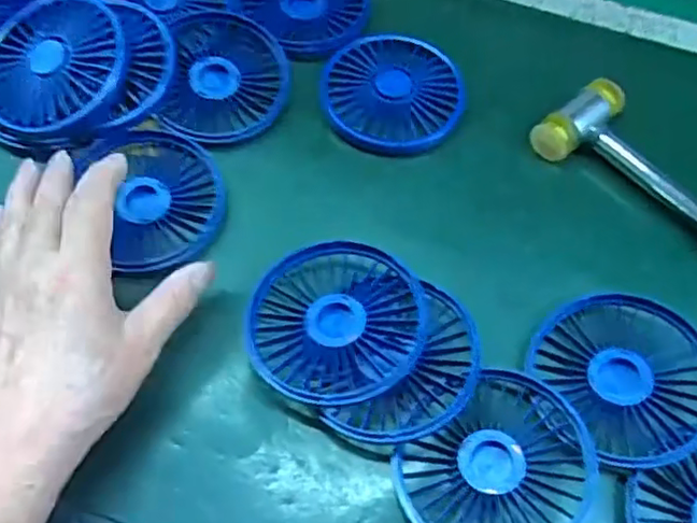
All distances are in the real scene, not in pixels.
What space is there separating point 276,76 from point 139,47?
0.08 m

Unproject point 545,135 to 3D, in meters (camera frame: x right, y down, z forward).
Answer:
(0.114, -0.073, 0.391)

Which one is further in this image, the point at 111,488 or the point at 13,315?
the point at 111,488

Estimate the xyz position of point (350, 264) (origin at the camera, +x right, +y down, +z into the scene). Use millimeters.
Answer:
(1, 1, 354)

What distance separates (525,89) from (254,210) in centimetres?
19.3

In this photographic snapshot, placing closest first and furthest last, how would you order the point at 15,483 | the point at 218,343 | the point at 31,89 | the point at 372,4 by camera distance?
the point at 15,483 < the point at 218,343 < the point at 31,89 < the point at 372,4

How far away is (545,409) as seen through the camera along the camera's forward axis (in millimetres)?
323

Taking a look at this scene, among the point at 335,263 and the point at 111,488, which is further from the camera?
the point at 335,263

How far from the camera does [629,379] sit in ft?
1.09

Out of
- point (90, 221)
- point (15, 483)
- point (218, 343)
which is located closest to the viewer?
point (15, 483)

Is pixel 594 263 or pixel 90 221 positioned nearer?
pixel 90 221

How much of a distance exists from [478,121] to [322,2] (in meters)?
0.13

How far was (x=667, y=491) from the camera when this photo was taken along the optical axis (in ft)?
1.04

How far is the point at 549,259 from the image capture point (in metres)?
0.38

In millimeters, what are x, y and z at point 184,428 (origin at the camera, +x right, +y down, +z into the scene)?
(-80, 81, 330)

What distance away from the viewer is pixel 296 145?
1.336 feet

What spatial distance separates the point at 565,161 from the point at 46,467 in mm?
318

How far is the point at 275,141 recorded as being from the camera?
0.41m

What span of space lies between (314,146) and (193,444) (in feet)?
0.61

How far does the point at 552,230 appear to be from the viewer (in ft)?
1.28

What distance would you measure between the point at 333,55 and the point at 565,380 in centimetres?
23.6

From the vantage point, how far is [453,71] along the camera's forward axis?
418 millimetres

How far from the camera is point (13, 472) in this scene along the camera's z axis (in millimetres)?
264
